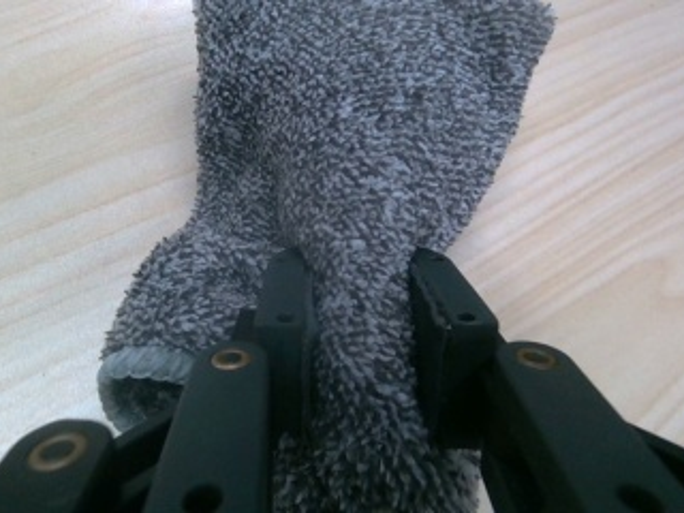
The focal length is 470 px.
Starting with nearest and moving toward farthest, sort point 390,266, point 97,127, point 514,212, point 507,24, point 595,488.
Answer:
point 595,488, point 390,266, point 507,24, point 97,127, point 514,212

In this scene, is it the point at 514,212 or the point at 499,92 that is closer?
the point at 499,92

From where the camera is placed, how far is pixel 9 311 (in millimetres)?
119

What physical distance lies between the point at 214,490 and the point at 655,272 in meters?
0.172

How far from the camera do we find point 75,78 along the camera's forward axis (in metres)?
0.145

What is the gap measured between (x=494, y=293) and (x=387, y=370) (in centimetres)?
8.5

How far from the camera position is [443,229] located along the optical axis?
100mm

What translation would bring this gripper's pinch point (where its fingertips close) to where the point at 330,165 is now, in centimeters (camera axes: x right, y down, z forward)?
(-0.4, -2.6, -2.1)

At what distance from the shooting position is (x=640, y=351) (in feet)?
0.514

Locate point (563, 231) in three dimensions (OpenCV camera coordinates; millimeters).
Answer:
(76, -9, 166)

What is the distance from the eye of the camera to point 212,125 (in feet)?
0.365

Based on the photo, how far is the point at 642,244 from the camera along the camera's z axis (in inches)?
6.73

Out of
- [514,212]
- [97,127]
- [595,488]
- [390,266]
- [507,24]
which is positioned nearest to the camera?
[595,488]

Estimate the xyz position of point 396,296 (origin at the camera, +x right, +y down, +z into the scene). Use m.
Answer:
(0.010, 0.007, 0.085)

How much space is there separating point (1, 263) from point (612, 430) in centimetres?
14.4

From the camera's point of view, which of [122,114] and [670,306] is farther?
[670,306]

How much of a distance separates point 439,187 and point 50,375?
10.8 centimetres

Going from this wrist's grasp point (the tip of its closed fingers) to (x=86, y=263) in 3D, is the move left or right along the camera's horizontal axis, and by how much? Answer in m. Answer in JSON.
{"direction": "left", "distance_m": 0.074}

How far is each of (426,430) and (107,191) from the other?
0.372 feet

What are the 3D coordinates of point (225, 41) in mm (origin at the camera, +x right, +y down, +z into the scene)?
(-28, -51, 108)

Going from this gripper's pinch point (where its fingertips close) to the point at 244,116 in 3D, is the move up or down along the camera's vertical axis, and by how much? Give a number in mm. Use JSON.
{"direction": "up", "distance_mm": 40}

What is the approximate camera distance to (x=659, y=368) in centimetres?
15.6

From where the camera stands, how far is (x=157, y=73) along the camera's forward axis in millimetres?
152

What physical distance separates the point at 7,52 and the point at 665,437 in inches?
9.50

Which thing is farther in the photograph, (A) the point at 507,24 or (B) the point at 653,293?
(B) the point at 653,293

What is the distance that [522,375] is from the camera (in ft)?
0.220

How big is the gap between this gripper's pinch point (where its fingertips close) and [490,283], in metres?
0.060
